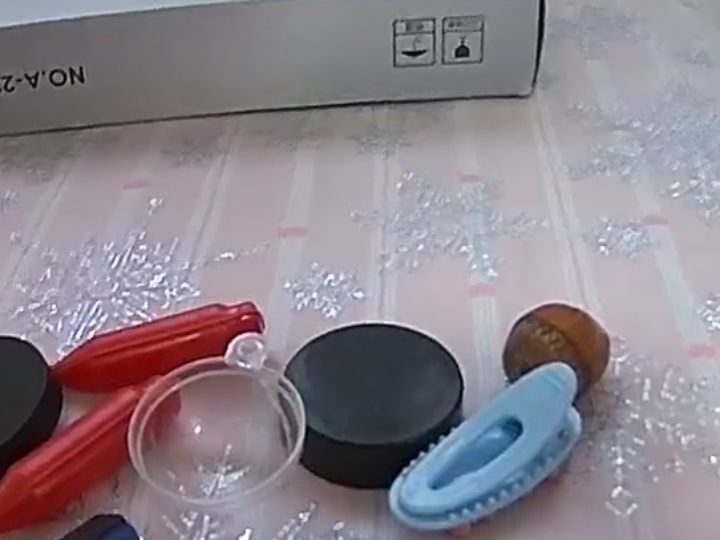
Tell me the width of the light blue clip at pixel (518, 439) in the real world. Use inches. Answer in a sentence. The width across the light blue clip at pixel (518, 439) works out to 0.7 in.
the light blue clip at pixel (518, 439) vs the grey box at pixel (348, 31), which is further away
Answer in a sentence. Of the light blue clip at pixel (518, 439) and the grey box at pixel (348, 31), the camera is farther from the grey box.
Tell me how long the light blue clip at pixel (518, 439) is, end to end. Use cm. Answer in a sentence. The length of the light blue clip at pixel (518, 439) is about 3.6 cm.
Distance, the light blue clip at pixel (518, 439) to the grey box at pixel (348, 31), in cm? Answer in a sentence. The distance separating the light blue clip at pixel (518, 439) and the grey box at pixel (348, 31) is roughly 14.9 cm.
